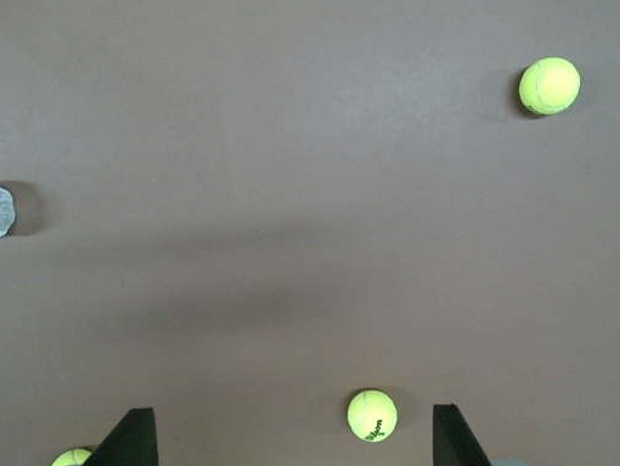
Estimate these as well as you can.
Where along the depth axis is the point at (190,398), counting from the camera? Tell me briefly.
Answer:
Roughly 69.5 cm.
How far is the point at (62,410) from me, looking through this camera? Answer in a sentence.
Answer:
The point at (62,410) sits about 70.9 cm away.
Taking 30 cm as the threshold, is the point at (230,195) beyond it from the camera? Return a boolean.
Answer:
True
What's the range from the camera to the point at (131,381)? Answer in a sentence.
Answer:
Its depth is about 69.5 cm.
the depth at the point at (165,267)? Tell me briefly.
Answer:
Close to 66.0 cm.
